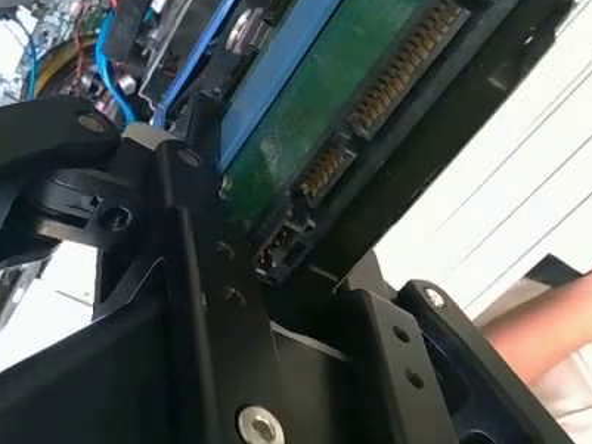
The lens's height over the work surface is thirty-five centimetres.
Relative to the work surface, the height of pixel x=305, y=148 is twenty-five centimetres.
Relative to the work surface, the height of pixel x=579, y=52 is zero centimetres.
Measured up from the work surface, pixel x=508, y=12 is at twenty-six centimetres.
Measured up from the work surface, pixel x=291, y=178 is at twenty-six centimetres.
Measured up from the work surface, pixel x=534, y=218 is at zero centimetres.
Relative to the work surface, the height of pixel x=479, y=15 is twenty-six centimetres.
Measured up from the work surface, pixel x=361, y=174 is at twenty-six centimetres.
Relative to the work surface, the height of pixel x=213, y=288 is twenty-nine centimetres.
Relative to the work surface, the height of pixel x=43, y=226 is twenty-six centimetres.
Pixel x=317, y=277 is twenty-seven centimetres above the work surface.
